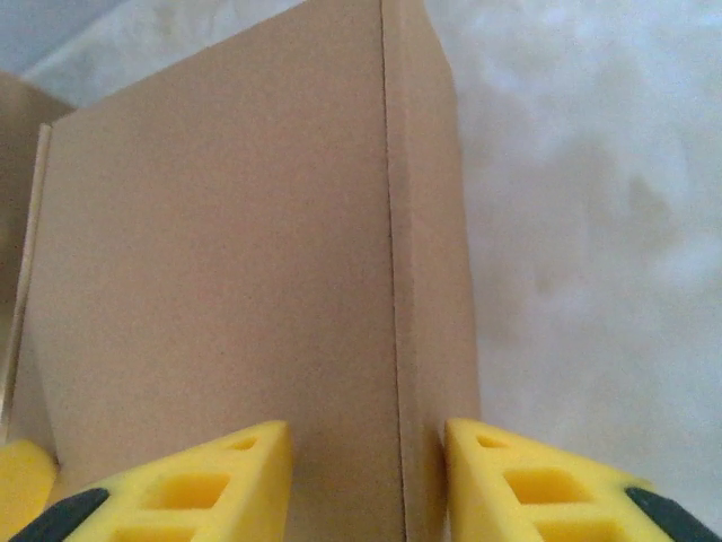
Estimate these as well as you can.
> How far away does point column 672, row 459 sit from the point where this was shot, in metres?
0.107
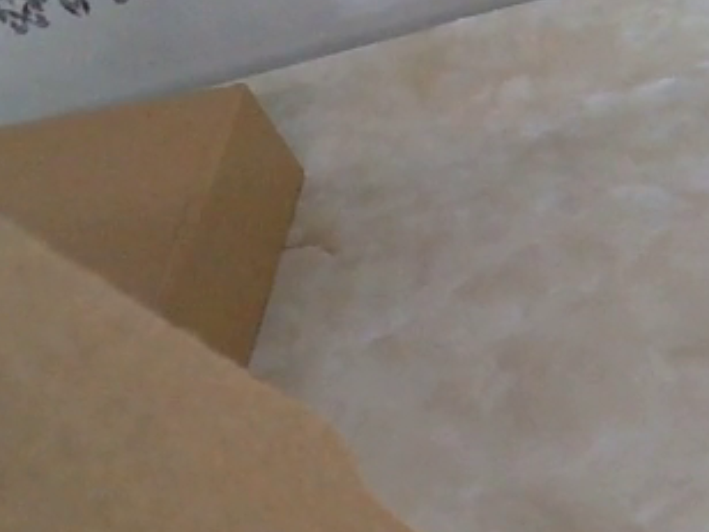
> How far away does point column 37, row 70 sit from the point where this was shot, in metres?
0.514
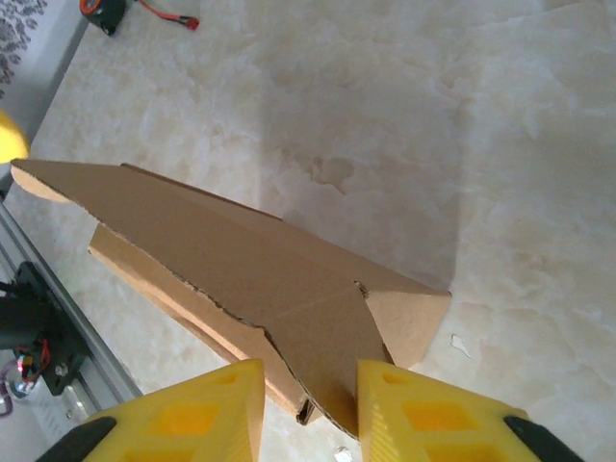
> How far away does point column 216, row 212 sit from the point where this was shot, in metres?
0.162
